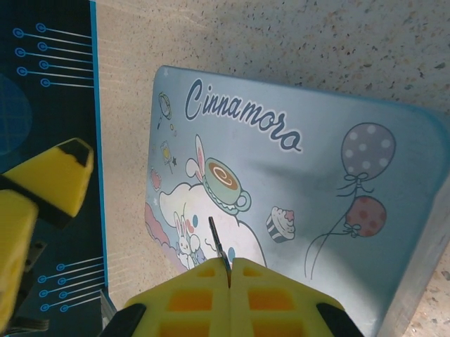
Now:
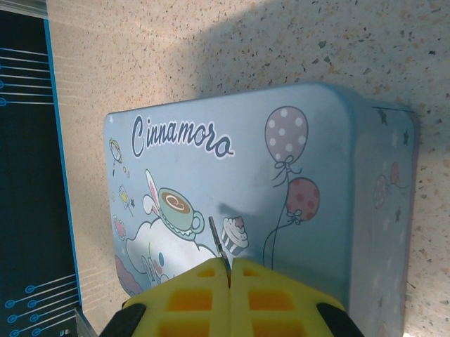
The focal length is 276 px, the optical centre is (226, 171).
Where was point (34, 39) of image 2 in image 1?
[79, 21]
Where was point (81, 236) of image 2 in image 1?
[113, 221]
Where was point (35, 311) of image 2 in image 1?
[64, 288]
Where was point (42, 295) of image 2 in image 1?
[71, 274]
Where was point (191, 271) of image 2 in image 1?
on the gripper
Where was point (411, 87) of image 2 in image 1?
out of view
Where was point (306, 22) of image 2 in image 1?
[433, 17]
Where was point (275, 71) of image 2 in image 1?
[378, 74]
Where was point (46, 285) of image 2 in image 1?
[76, 265]
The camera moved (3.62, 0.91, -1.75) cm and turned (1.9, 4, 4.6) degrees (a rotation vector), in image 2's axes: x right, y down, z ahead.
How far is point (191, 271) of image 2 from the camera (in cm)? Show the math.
Same point in image 1: it moves with the camera, so can't triangulate
Depth ≈ 8.1 cm
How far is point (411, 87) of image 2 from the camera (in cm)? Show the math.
Same point in image 1: out of view, so can't triangulate
Depth ≈ 12.0 cm
